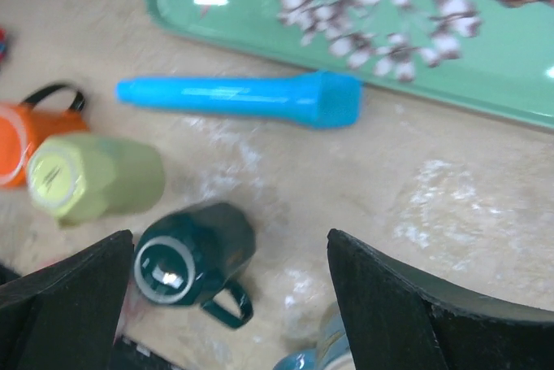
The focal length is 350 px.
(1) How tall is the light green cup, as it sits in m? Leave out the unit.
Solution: 0.111
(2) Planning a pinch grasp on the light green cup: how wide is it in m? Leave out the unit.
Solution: 0.071
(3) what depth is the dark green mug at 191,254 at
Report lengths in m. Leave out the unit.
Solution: 0.248
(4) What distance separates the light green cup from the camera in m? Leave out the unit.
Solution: 0.274
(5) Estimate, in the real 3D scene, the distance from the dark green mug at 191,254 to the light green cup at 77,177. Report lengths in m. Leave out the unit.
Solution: 0.110
